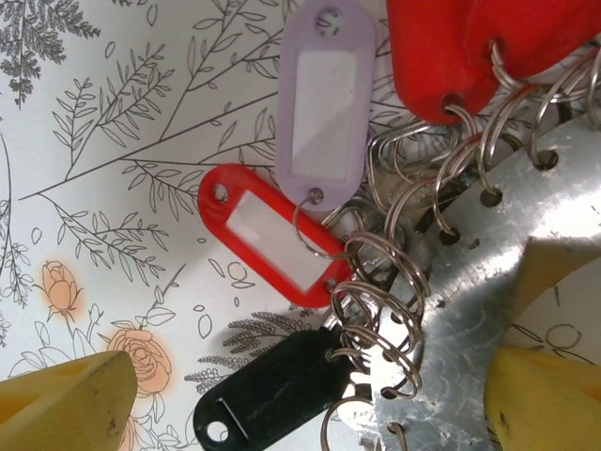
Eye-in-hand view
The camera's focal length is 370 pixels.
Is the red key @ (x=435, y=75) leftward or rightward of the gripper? right
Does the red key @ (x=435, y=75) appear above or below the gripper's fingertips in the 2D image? above
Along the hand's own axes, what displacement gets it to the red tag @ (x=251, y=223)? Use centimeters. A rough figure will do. left 2 cm, then up 3 cm, then forward 2 cm
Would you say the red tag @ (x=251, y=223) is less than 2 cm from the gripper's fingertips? no
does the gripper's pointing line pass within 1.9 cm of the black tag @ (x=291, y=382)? yes
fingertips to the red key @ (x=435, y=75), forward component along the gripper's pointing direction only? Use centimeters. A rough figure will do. 1 cm
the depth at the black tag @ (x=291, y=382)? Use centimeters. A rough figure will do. 10 cm
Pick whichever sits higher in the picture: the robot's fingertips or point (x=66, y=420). the robot's fingertips
